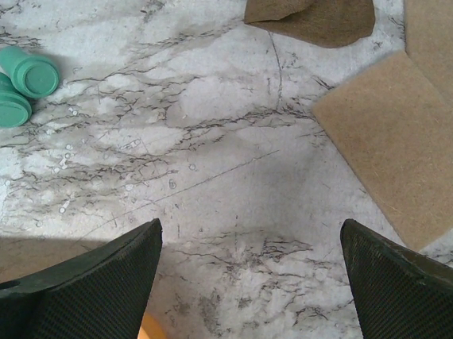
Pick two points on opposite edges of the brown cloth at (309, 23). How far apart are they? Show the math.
Actual size ≈ 11.6 cm
Endpoints: (249, 23), (373, 23)
Size in pixels = 373 − 249 = 124 px
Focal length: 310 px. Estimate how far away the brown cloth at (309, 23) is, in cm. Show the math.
Distance from the camera = focal length × actual size ÷ size in pixels = 310 × 11.6 ÷ 124 = 29.0 cm
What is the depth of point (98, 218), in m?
0.25
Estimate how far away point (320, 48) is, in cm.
29.3
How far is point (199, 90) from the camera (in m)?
0.28
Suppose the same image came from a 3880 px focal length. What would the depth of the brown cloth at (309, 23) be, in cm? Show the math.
Distance from the camera = focal length × actual size ÷ size in pixels = 3880 × 11.6 ÷ 124 = 363.0 cm
